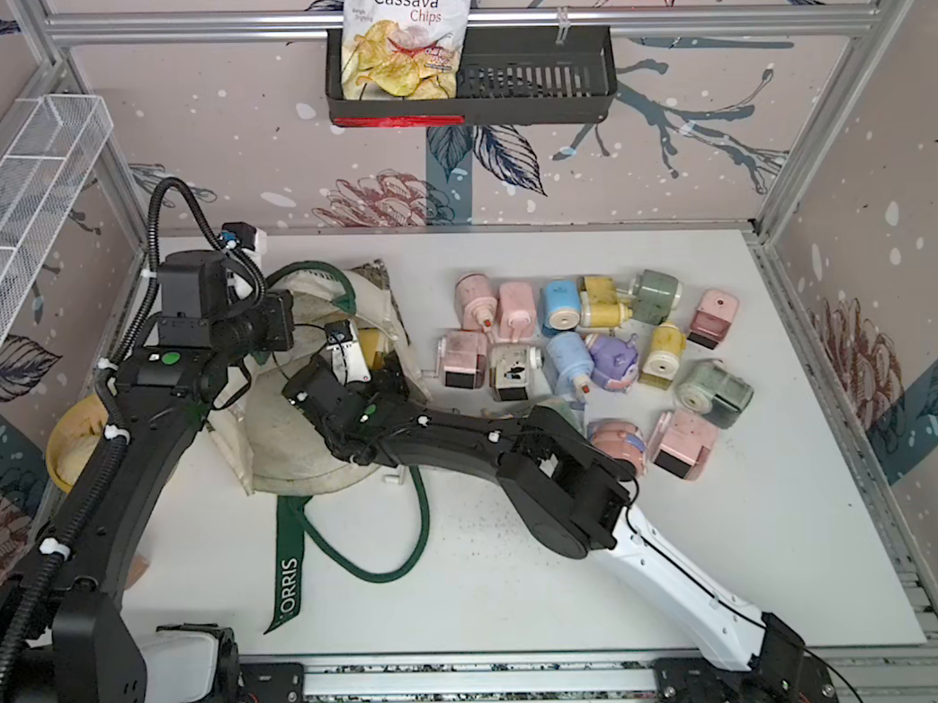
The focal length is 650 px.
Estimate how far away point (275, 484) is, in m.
0.88
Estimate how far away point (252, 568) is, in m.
0.84
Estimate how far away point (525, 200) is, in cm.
124.1
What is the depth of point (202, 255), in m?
0.65
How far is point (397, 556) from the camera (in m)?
0.85
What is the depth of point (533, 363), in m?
0.99
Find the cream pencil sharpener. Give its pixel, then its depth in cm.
(516, 369), 97.7 cm
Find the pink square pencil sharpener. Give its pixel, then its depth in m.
(712, 315), 1.032 m
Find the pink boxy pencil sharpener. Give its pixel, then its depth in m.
(685, 443), 0.898 m
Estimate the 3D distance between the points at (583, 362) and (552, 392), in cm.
8.1
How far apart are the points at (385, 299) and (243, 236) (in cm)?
26.1
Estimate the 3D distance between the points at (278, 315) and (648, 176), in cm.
78.8
